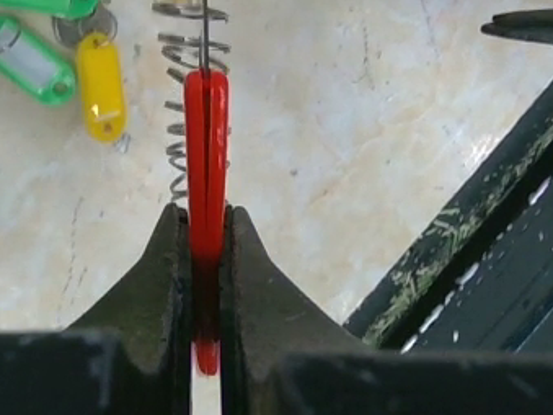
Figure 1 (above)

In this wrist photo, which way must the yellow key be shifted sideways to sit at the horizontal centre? right
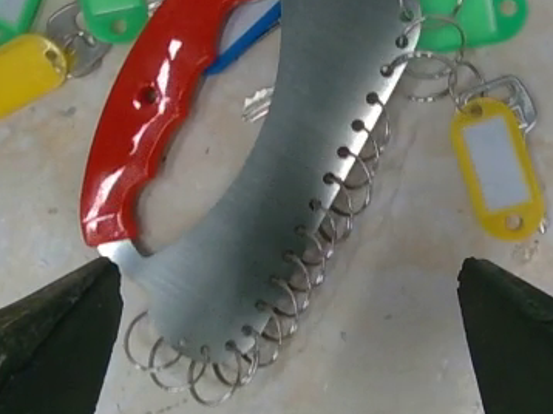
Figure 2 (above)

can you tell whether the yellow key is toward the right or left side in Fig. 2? right
